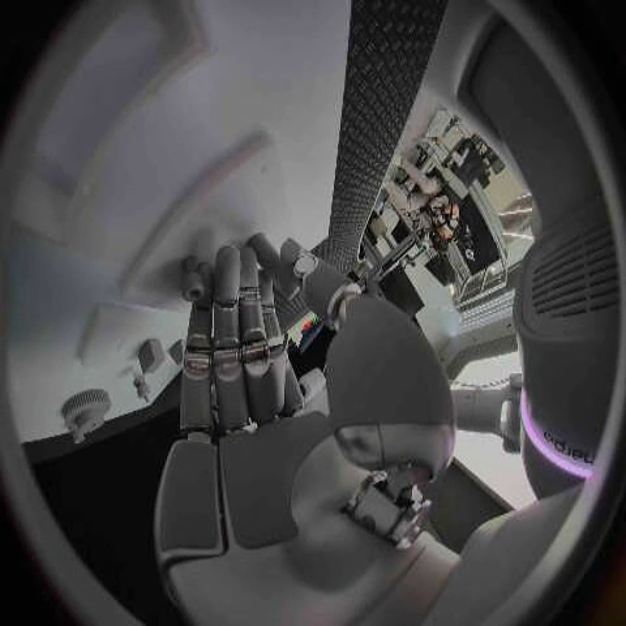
(1) What depth does the camera see the point at (428, 304) at?
Solution: 322.3 cm
(2) Need the camera-distance difference: the point at (438, 287) minus the point at (320, 226).
Solution: 285.6 cm
(3) Estimate the camera's range to the point at (384, 292).
Solution: 120.6 cm
(4) What distance separates the point at (395, 268) from the point at (438, 287)?
Solution: 276.3 cm
(5) What's the depth to the point at (395, 268)?
Solution: 120.0 cm
(6) Depth estimate for the point at (189, 234), please.
Solution: 7.7 cm
(7) How far is the point at (244, 201) from where the picture was taken?
Solution: 8.9 cm
